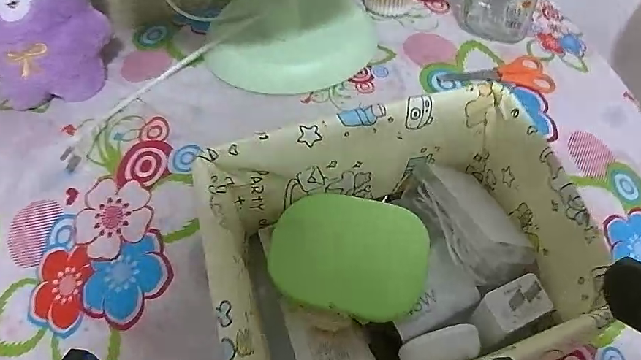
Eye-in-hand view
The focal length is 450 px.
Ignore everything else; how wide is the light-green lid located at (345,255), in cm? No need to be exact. 9 cm
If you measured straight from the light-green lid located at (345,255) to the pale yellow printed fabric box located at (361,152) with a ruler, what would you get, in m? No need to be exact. 0.06 m
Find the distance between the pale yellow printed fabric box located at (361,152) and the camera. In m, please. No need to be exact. 0.27 m
